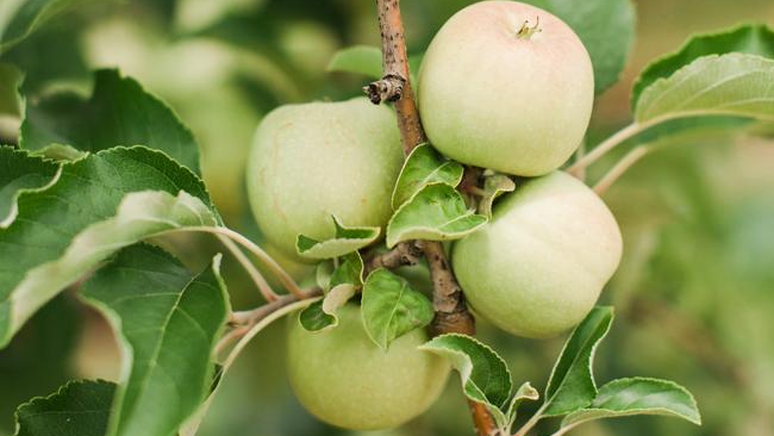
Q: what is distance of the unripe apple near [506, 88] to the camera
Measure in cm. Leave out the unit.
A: 59.8
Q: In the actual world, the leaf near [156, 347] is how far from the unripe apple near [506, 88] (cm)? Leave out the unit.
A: 15.5
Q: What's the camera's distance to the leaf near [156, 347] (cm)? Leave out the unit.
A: 56.3
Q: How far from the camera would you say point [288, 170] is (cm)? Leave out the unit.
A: 63.3
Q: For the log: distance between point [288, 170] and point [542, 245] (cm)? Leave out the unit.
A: 10.2
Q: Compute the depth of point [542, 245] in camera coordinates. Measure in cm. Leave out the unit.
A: 61.2
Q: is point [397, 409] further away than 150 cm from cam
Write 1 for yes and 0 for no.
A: 0
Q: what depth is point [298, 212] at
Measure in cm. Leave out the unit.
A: 63.2
